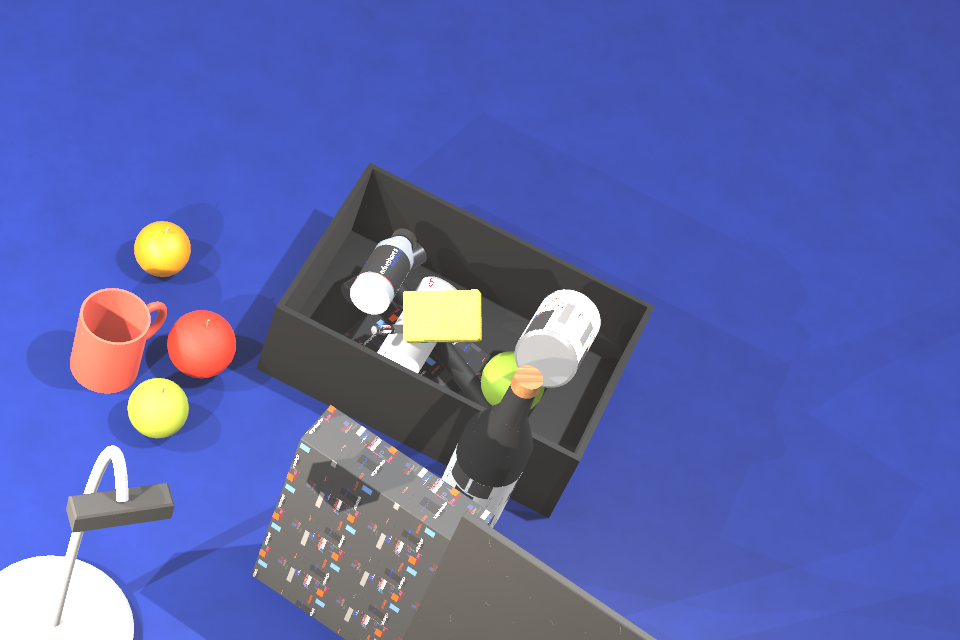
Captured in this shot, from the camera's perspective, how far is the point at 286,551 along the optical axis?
2.322m

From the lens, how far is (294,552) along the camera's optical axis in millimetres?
2315

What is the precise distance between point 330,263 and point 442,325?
234 mm

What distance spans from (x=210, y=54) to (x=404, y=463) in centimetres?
84.3

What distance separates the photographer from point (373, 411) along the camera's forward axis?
252.5 cm

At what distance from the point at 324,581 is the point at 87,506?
440mm

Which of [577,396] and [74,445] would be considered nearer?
[74,445]

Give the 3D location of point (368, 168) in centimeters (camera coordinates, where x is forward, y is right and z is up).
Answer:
(262.4, -13.3, 18.0)

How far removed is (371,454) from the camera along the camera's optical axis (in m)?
2.194

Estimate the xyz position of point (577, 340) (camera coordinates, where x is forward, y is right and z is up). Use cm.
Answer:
(248.0, 11.0, -2.3)

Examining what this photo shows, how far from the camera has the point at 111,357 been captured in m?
2.425

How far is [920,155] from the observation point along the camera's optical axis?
307.6 centimetres

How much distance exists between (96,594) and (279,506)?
0.217 m

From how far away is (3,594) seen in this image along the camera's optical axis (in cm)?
227.4

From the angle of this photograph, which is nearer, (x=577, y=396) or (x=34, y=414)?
(x=34, y=414)

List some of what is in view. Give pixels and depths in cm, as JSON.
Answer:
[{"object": "battery", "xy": [387, 329], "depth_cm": 251.5}, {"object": "bottle", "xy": [384, 273], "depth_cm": 252.6}]

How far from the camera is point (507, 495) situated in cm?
238.8

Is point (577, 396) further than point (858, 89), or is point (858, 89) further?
point (858, 89)
